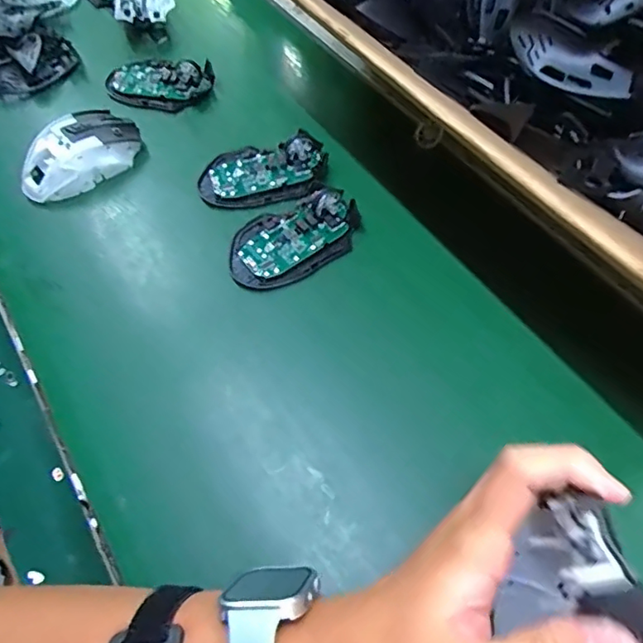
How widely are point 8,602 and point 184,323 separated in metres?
0.22

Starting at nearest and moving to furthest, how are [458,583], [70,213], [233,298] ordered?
[458,583], [233,298], [70,213]

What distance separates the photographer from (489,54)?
1.409ft

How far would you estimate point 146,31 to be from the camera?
61.1 centimetres

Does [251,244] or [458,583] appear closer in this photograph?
[458,583]

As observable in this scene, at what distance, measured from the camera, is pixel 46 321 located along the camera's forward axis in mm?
458

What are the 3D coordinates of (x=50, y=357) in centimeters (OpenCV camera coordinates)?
(-23.5, 3.1, 46.8)

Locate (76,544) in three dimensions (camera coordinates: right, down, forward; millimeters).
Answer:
(-151, 138, 334)

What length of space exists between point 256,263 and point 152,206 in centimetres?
13.0

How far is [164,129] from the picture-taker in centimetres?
53.3

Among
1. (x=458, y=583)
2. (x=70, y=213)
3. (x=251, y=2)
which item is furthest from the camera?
(x=251, y=2)

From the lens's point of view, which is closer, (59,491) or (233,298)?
(59,491)

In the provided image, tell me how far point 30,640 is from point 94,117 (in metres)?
0.42

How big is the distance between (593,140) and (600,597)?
0.978 feet

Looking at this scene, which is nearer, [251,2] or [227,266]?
[227,266]

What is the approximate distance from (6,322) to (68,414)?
98mm

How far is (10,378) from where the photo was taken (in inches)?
15.75

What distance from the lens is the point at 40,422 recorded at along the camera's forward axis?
382mm

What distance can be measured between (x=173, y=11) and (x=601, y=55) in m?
0.47

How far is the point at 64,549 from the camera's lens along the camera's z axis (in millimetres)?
332

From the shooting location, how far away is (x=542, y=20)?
381 mm

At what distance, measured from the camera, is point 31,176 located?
48.7 cm

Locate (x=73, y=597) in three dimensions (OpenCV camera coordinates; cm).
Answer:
(-12.9, 14.3, 28.1)
